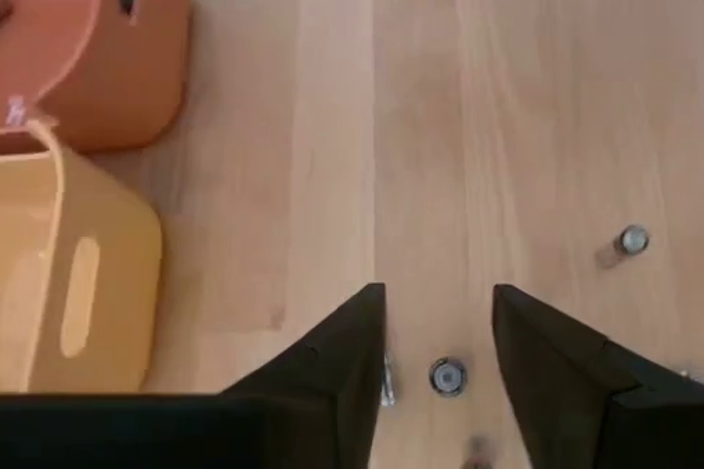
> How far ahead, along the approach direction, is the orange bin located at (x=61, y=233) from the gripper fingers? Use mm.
62 millimeters.
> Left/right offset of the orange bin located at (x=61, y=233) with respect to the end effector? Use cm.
14.3 centimeters to the left.
